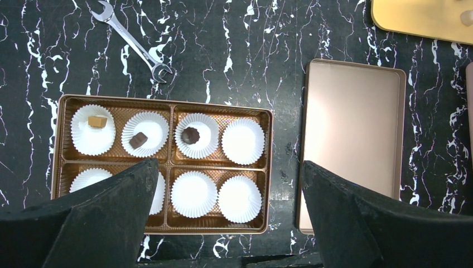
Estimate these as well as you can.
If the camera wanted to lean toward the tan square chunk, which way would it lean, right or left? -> left
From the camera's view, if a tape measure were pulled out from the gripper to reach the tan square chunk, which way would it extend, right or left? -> left
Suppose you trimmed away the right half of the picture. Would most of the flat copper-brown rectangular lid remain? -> no
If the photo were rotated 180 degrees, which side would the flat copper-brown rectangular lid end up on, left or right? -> left
